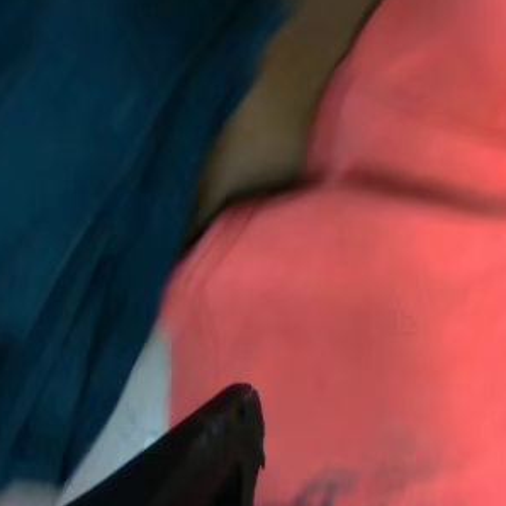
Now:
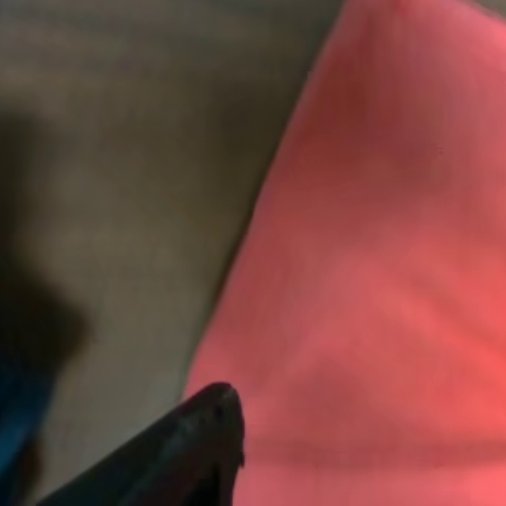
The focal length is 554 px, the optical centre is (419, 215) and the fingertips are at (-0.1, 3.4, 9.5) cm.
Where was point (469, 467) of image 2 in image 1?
[505, 150]
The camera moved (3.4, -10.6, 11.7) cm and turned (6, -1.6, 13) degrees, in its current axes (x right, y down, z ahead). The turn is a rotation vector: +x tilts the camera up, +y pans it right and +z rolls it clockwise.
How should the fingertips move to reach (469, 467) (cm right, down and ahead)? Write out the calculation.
In image 1: (505, 150)
Lens distortion: small
With the camera's turn undone = (505, 150) rotated by (-6, 1.6, -13) degrees = (510, 188)
Shift in y = 188 - 467 = -279 px
Pixels from centre = 188 - 215 = -27 px
Depth = (focal length · move down - pixels from centre · move ahead) / shift = (554 · (-10.6) - (-27) · 11.7) / (-279) = (-5872.4 - (-315.9)) / (-279) = -5556.5 / (-279) = 19.9 cm
Right of the camera = (x - centre x) · depth / focal length = (469 - 419) · 19.9 / 554 = 1.8 cm
Down from the camera = (y - centre y) · depth / focal length = (467 - 215) · 19.9 / 554 = 9.1 cm
From the fingertips = (right, down, depth) - fingertips = (1.8, 9.1, 19.9) - (-0.1, 3.4, 9.5) = (1.9, 5.7, 10.4) cm
Is that point where the fingertips would close? no
